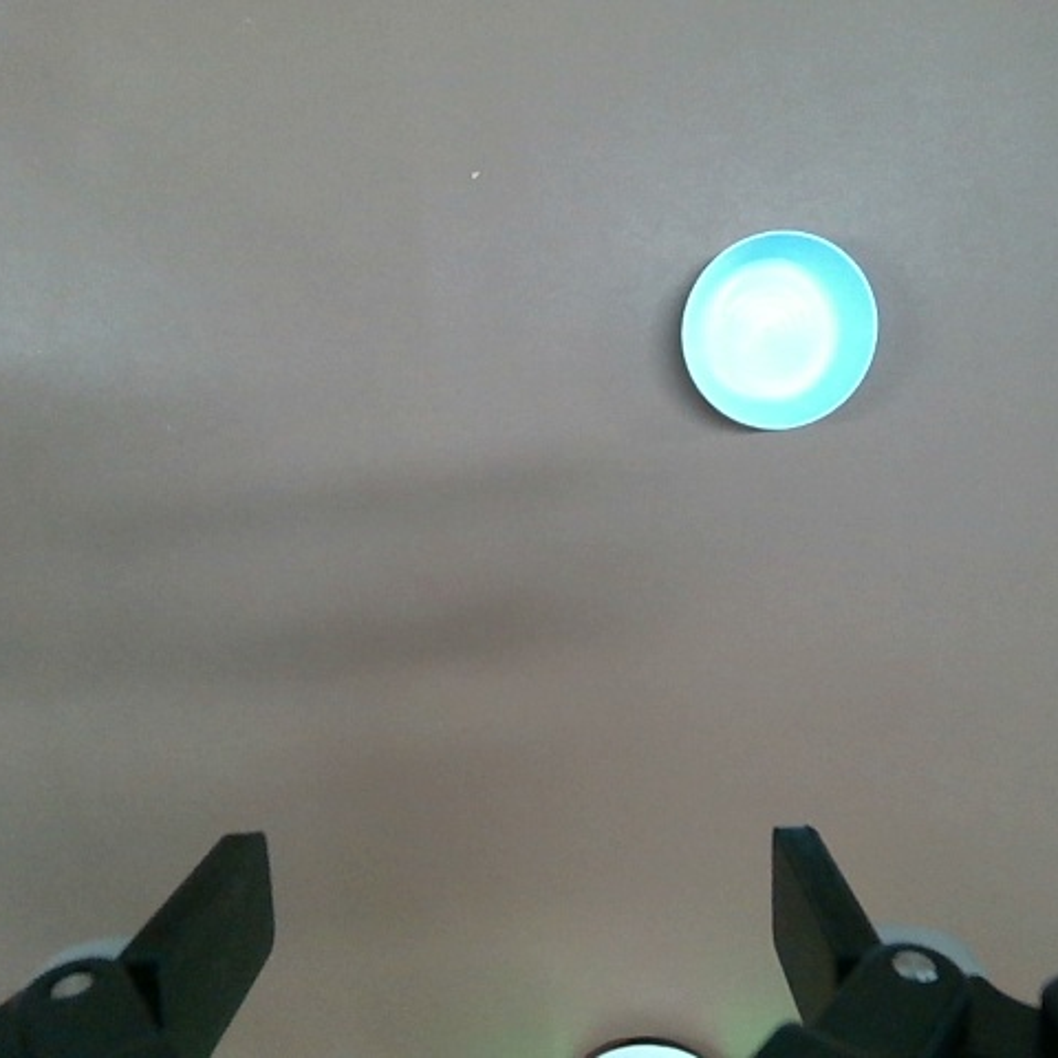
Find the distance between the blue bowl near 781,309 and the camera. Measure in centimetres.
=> 55.4
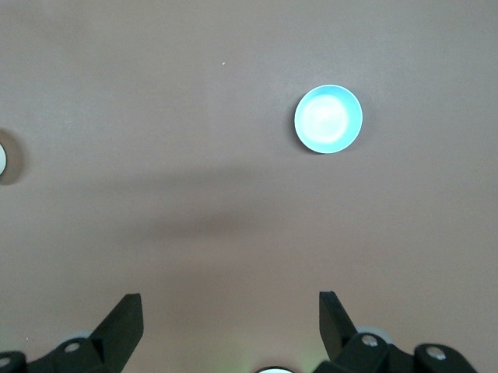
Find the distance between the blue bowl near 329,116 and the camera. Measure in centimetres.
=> 56.5
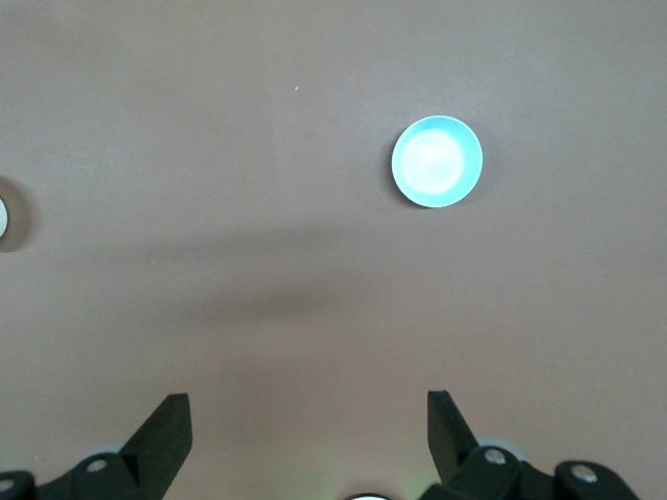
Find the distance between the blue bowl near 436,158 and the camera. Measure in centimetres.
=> 56.9
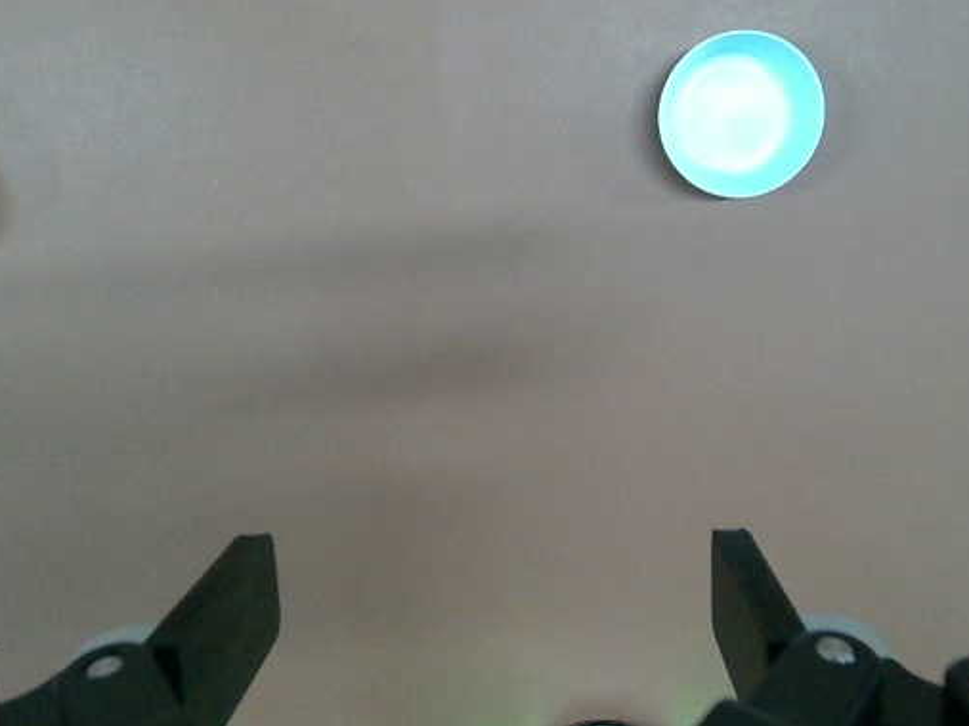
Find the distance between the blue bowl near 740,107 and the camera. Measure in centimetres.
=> 56.9
